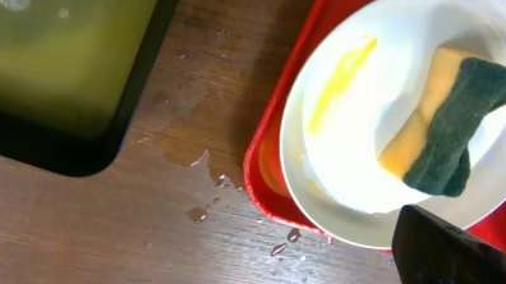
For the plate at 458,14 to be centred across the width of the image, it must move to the left.
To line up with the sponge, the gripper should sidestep right.
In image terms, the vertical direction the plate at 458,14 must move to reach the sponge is down.
